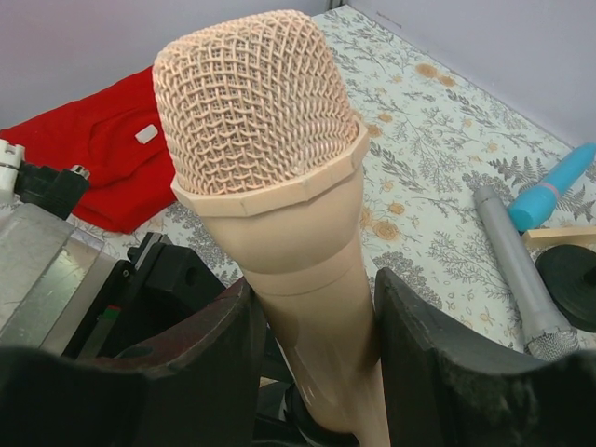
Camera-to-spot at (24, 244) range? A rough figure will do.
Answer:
10 centimeters.
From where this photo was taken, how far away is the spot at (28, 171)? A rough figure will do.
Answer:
12 centimeters.
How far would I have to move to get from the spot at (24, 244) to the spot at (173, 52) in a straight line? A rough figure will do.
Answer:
6 centimeters.
